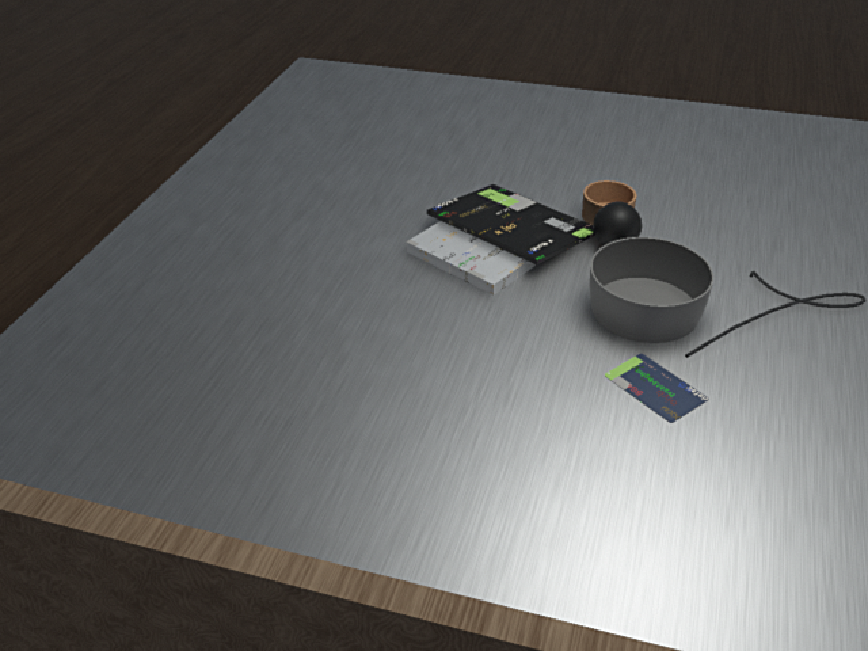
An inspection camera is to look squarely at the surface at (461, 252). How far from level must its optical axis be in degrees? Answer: About 90 deg
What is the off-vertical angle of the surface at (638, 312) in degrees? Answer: About 3 deg
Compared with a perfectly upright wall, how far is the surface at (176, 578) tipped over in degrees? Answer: About 0 deg
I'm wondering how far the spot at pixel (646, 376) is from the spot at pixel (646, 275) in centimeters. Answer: About 16.5cm
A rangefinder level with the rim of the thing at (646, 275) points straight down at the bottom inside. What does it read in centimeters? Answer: About 4.9cm
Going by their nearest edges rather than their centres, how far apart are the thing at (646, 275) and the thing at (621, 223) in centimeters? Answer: About 3.4cm
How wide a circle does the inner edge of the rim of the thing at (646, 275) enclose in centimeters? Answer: About 12.1cm
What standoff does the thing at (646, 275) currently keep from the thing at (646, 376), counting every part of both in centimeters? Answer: About 1.9cm
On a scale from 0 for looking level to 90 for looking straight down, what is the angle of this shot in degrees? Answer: About 38 deg
